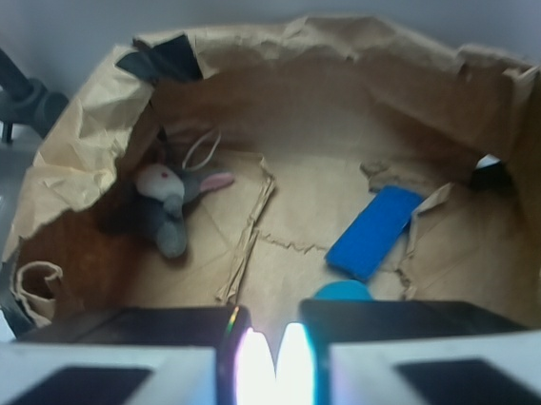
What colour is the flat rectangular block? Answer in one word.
Blue
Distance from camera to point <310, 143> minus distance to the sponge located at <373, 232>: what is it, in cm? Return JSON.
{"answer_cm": 4.2}
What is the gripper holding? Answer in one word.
Nothing
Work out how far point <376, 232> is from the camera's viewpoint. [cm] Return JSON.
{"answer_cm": 19.6}
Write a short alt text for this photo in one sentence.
A plush toy and a flat rectangular block lie in a container lined with crumpled paper.
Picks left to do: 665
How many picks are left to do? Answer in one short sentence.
There are 665 picks left to do.
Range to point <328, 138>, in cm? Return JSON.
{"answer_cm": 23.7}
